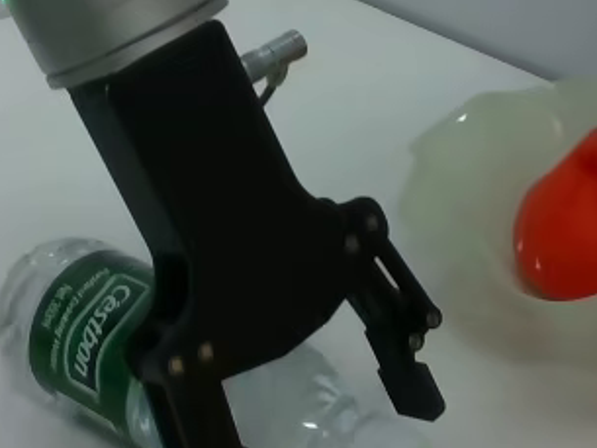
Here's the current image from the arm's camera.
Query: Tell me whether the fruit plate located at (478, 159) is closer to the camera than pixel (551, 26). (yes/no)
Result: Yes.
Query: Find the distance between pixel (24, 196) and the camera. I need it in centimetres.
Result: About 63cm.
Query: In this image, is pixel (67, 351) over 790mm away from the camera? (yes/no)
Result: No.
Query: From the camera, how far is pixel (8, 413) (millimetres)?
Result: About 461mm.
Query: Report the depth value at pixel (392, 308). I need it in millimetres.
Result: About 376mm.
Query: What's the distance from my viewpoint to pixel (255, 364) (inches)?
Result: About 13in.
